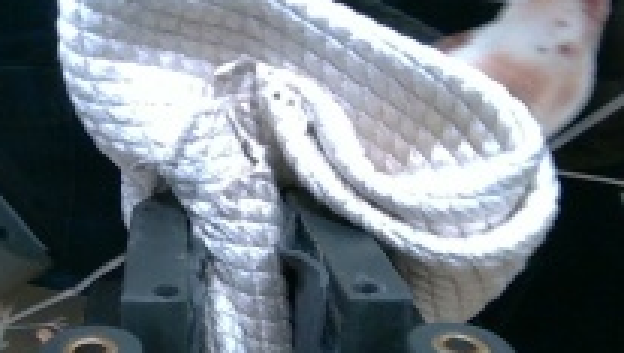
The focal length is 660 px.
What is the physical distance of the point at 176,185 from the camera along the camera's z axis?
89mm

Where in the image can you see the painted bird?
[550, 22]

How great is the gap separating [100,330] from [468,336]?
40 mm

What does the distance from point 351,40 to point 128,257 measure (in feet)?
0.129

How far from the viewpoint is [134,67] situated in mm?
86

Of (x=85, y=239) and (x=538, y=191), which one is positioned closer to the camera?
(x=538, y=191)

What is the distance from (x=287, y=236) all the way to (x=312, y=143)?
0.013m

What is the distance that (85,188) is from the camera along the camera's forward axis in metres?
0.126

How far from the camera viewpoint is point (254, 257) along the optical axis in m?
0.089

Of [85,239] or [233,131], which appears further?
[85,239]

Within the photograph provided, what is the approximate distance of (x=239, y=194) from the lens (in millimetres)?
90

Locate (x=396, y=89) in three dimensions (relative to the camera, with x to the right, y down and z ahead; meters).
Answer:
(0.010, -0.011, 0.090)

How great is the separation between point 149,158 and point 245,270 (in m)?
0.020

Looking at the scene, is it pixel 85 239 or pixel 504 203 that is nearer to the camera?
pixel 504 203

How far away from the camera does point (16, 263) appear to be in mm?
125

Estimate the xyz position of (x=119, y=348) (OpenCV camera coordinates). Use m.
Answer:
(-0.020, 0.018, 0.066)

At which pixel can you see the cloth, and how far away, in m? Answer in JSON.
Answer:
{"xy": [299, 137], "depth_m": 0.090}

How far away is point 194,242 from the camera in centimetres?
8.9

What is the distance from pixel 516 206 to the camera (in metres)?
0.094
